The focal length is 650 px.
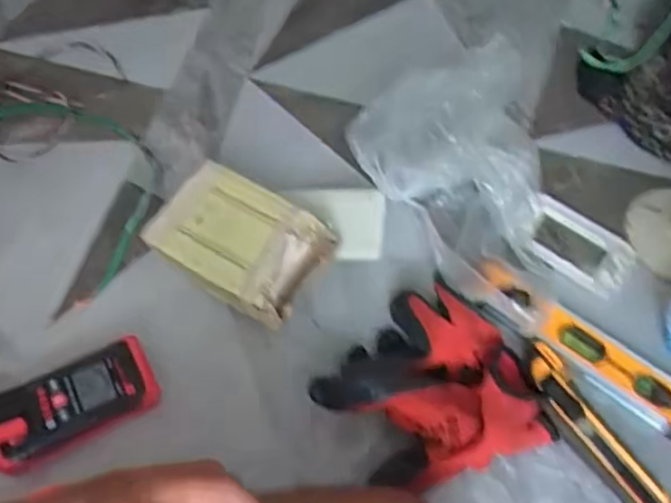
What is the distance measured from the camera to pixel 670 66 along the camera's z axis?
744 mm

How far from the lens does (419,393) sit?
1.555 feet

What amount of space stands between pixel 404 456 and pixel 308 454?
0.244 ft

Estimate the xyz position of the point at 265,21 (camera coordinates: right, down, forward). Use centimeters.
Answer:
(-8.9, -29.2, 81.7)

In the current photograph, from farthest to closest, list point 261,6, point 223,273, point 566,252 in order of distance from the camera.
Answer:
point 261,6
point 566,252
point 223,273

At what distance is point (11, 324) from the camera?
55.6 centimetres

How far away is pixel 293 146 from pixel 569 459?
1.216ft

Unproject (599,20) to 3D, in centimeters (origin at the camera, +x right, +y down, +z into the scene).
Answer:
(33.4, -29.2, 81.2)

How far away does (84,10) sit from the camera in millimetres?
768

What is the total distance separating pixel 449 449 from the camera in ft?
1.559

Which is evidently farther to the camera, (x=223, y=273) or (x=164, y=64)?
(x=164, y=64)

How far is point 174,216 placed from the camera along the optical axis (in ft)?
1.808

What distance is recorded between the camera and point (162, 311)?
21.62 inches

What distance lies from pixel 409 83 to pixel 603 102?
1.056 ft

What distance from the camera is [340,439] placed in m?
0.504

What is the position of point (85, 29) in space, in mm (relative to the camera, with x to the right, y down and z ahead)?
(-304, -271, 786)

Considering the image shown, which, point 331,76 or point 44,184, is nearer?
point 44,184

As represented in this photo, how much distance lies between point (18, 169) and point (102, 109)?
10.0cm

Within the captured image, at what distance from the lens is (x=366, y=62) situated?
2.596ft

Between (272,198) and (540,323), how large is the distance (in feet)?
0.789

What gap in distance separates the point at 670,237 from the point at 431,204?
228mm

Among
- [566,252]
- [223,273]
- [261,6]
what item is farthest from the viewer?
[261,6]

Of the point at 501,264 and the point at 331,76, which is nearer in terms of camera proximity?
the point at 501,264
